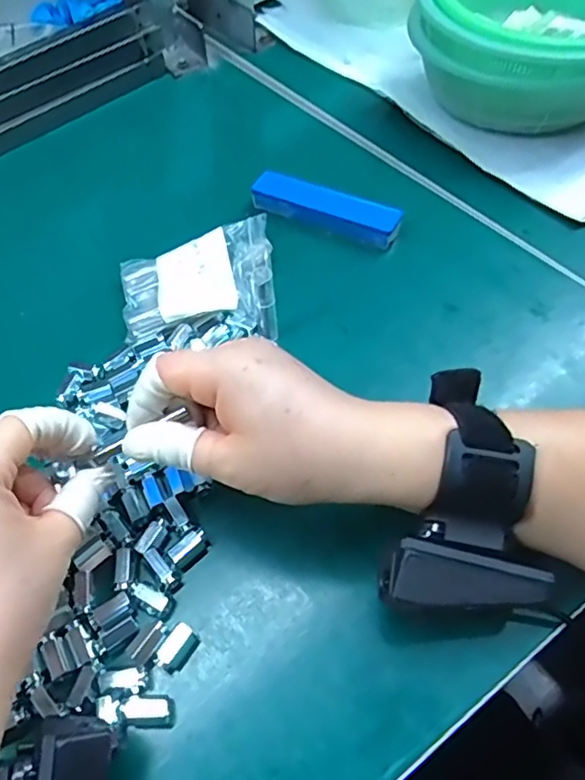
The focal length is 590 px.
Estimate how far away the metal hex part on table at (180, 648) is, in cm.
27.8
